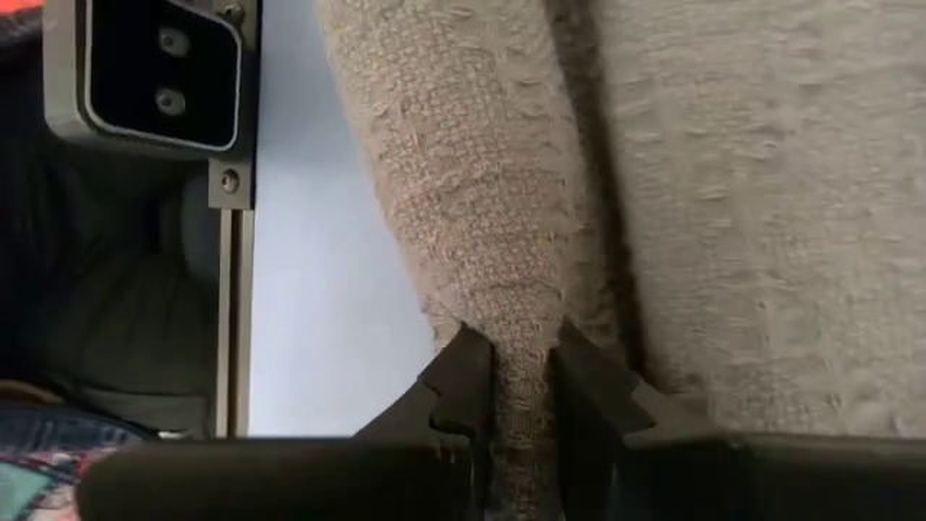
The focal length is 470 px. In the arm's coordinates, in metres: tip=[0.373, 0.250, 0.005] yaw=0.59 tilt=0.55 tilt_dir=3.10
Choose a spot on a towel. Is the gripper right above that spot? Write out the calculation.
Towel: at (724, 188)
Spot straight below the gripper: (508, 342)
Gap right in the image ≈ 0.045 m
Gap up in the image ≈ 0.035 m
Image right, in the arm's axes = (cos(yaw), sin(yaw)) = (cos(0.59), sin(0.59)) = (0.831, 0.556)
Image up, in the arm's axes = (-sin(yaw), cos(yaw)) = (-0.556, 0.831)
Move = gap right * image right + gap up * image up = 0.045 * (0.831, 0.556) + 0.035 * (-0.556, 0.831) = (0.018, 0.054) m
Target = tip + move = (0.373, 0.250) + (0.018, 0.054) = (0.391, 0.304) m
Length of the move = sqrt(0.018^2 + 0.054^2) = 0.057 m
Lined up (within 0.02 m)? 0.057 >= 0.02, so no
